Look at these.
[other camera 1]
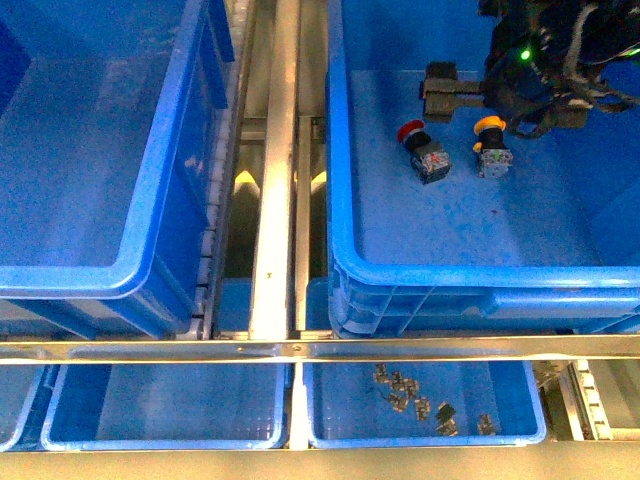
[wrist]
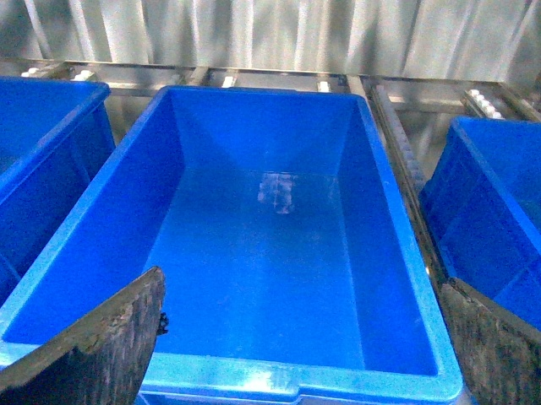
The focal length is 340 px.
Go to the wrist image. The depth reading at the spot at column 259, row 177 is 679 mm.
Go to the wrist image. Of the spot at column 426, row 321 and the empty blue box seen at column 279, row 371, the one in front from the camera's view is the empty blue box seen at column 279, row 371.
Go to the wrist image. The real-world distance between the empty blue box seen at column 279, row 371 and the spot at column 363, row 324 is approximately 236 mm.
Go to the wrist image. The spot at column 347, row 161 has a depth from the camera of 616 mm.
